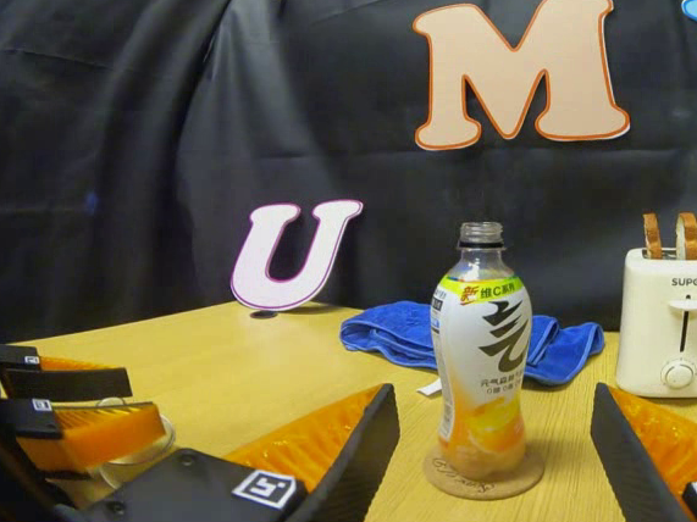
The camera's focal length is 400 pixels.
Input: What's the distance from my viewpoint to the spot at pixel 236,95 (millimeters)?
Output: About 945 mm.
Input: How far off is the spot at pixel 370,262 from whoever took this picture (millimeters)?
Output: Approximately 799 mm.
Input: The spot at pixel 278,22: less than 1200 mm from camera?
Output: Yes.
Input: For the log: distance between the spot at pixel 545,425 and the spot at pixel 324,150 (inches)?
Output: I get 28.6 in.
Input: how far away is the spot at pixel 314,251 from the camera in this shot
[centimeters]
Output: Roughly 83.4 cm from the viewpoint.
